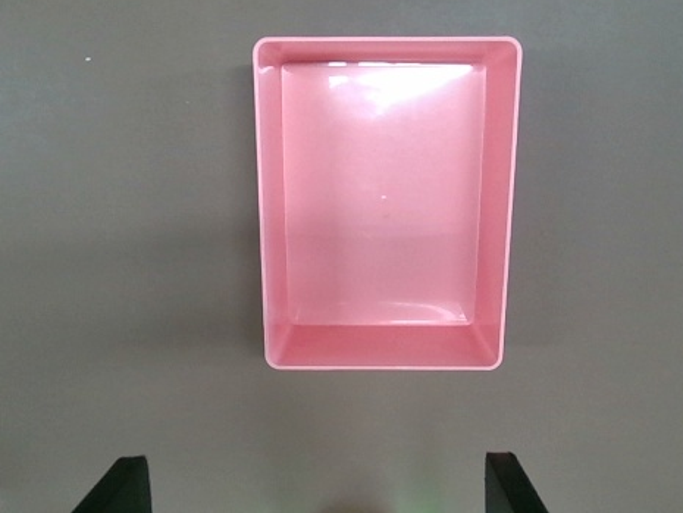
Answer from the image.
Question: Give the depth of the pink bin near (387,202) relative to the camera. No need to be exact. Spell it out.
Answer: sixty-four centimetres

Question: Report the depth value at pixel (419,303). No need to be exact. Spell it out.
Answer: sixty-six centimetres

